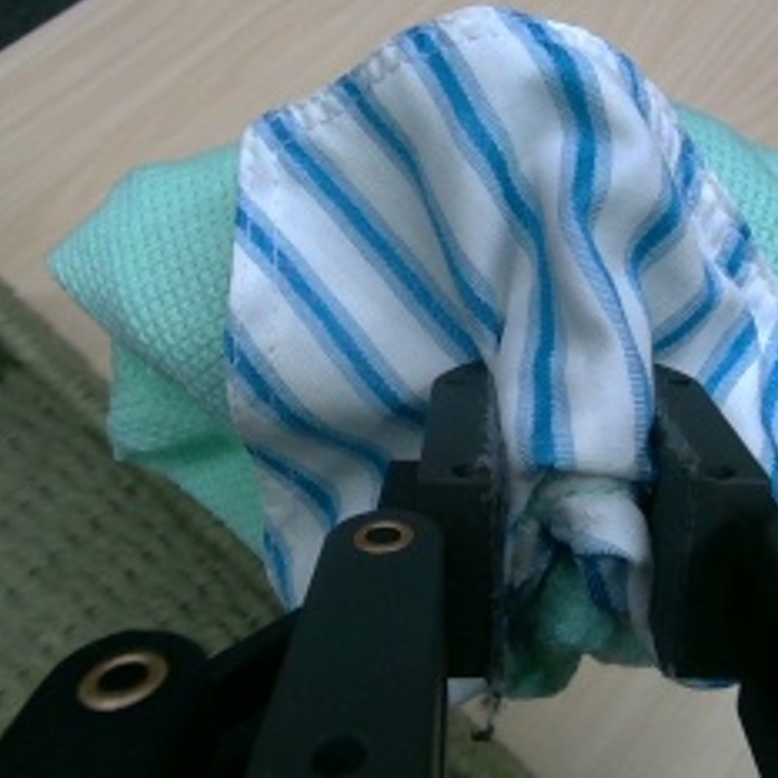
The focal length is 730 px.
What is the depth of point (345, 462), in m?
0.118
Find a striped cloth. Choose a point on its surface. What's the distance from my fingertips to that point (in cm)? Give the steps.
Where the fingertips would meet: pixel (559, 425), depth ≈ 11.4 cm
Striped cloth: pixel (489, 218), depth ≈ 9.3 cm
Ahead = object depth - fingertip depth = 9.3 - 11.4 = -2.1 cm
Right of the fingertips ≈ -1.1 cm
Down from the fingertips ≈ -2.8 cm
Straight-line distance = √(ahead² + right² + down²) = √((-2.1)² + (-1.1)² + (-2.8)²) = 3.7 cm
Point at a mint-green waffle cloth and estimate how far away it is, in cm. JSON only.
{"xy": [165, 328], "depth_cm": 11.1}
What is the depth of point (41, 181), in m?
0.359
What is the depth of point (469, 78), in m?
0.089
